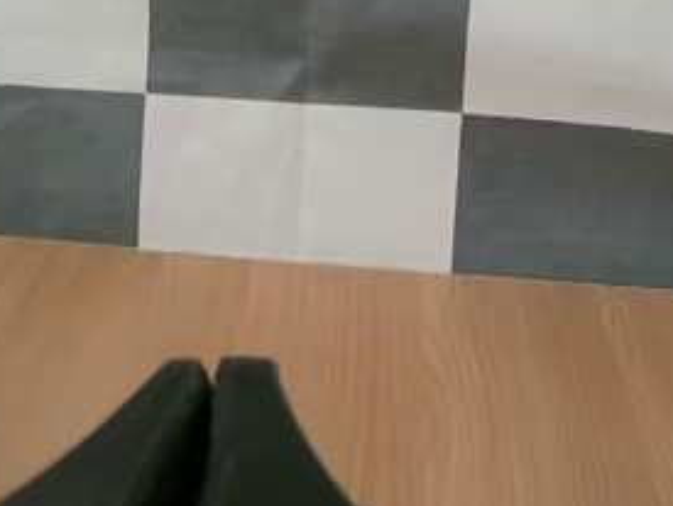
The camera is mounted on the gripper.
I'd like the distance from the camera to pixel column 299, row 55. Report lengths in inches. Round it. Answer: Pixel column 299, row 55 sits about 18 inches away.
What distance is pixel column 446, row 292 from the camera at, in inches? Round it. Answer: 18 inches.
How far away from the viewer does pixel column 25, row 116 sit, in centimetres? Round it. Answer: About 47 centimetres.
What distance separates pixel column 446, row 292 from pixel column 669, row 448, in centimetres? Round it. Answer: 13 centimetres
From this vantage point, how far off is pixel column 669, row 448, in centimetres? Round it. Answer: Its depth is about 37 centimetres.
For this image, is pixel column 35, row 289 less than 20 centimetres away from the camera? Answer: nope
